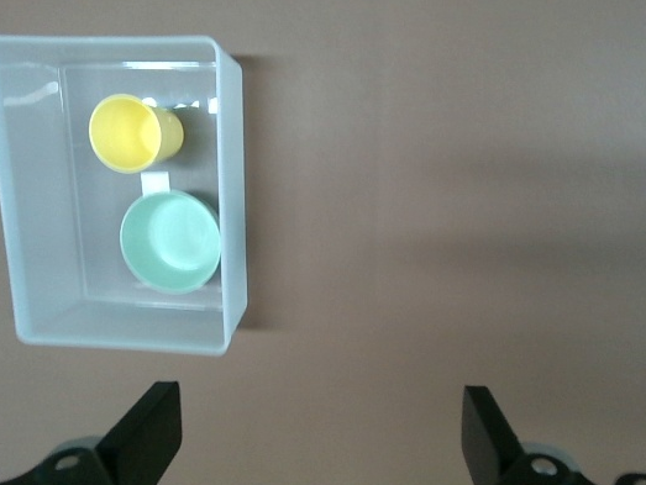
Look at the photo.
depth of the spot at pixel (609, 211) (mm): 529
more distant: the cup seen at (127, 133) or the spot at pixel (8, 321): spot at pixel (8, 321)
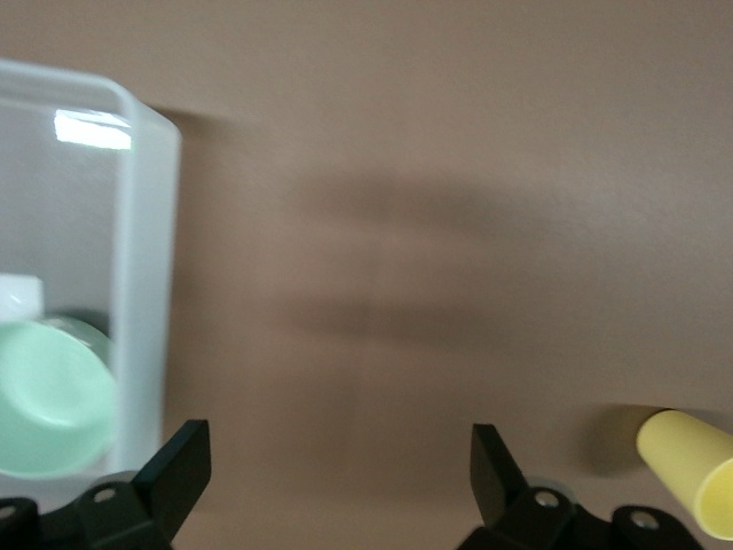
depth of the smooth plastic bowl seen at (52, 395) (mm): 348
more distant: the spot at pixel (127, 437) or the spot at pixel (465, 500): spot at pixel (465, 500)
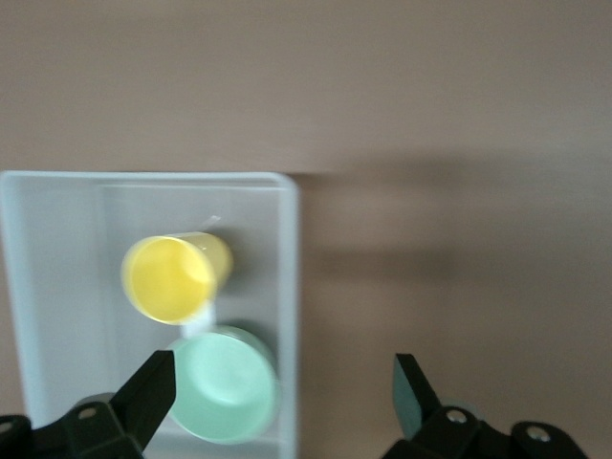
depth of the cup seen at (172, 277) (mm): 346
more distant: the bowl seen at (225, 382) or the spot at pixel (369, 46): bowl seen at (225, 382)
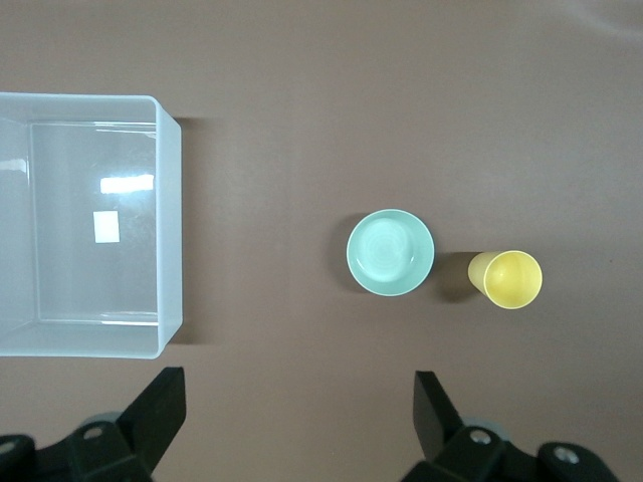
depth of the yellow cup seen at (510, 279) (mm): 523
